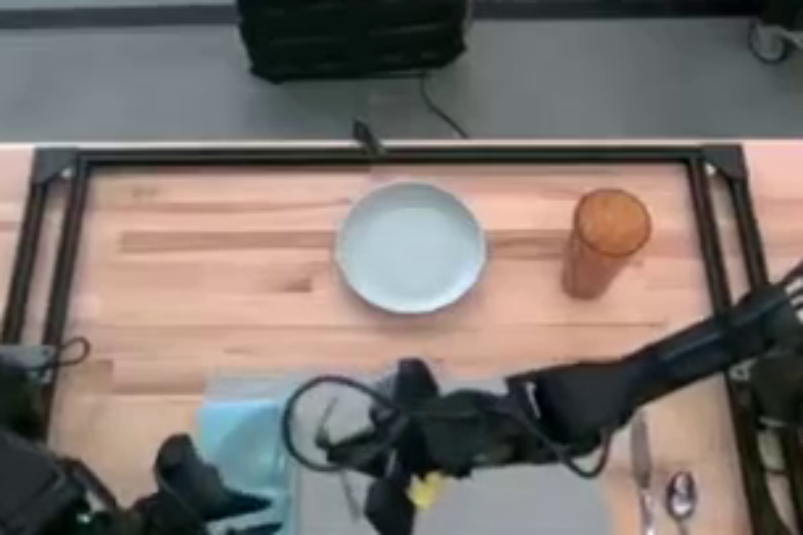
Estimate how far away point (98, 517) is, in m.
0.698
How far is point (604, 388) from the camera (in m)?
0.722
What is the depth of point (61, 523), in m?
0.696
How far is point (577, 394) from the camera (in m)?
0.731
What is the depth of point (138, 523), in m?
0.749
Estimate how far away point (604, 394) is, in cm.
72.1
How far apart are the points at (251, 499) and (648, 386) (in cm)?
40.3
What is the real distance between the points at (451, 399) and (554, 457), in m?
0.105
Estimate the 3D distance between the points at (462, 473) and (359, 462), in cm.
10.5
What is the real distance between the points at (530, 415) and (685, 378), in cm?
13.2
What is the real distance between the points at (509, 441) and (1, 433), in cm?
42.0
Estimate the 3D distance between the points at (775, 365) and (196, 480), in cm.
60.9
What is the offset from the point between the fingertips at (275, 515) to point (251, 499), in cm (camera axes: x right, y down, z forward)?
-2.3, -1.8, -0.8
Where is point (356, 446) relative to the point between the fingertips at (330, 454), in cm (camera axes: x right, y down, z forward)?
2.7, -1.1, -1.4
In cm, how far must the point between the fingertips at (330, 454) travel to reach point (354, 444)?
3.3
